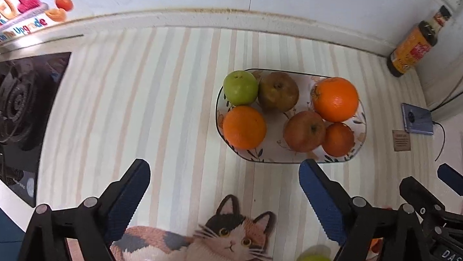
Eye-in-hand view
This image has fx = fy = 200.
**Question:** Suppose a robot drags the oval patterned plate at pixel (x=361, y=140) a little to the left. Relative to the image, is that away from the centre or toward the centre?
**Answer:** Toward the centre.

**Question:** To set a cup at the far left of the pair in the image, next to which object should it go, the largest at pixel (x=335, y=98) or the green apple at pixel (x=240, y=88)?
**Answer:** The green apple.

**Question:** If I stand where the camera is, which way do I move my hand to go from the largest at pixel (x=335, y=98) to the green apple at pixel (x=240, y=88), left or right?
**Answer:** Left.

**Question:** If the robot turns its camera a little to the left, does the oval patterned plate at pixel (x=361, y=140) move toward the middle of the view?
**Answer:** No.

